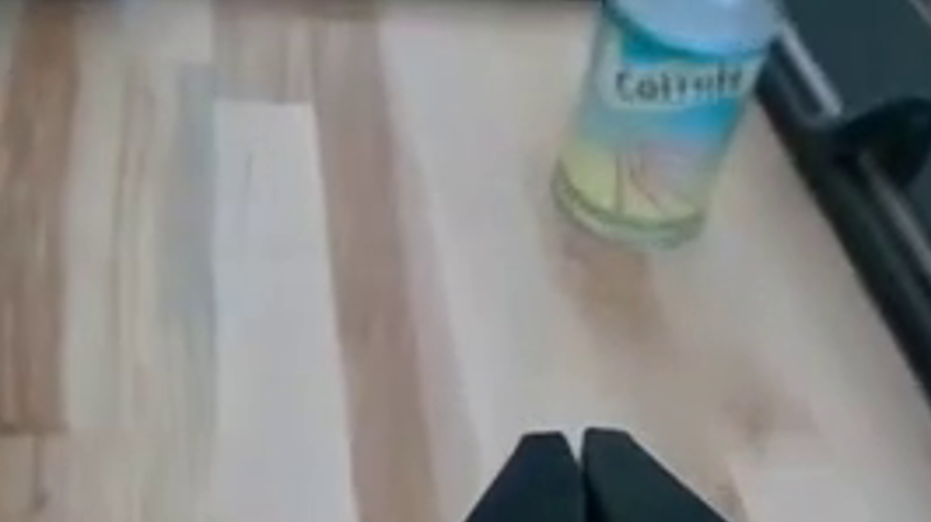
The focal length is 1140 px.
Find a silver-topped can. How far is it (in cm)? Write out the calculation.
Location: (687, 22)
Endpoints: (589, 69), (739, 119)
Apparent size = √((739 - 589)² + (119 - 69)²) = 158 px
Physical size ≈ 6.1 cm
Depth = focal length · physical size / apparent size = 1140 · 6.1 / 158 = 44.0 cm
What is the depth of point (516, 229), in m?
0.477
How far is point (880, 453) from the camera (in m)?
0.419
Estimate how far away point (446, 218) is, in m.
0.473
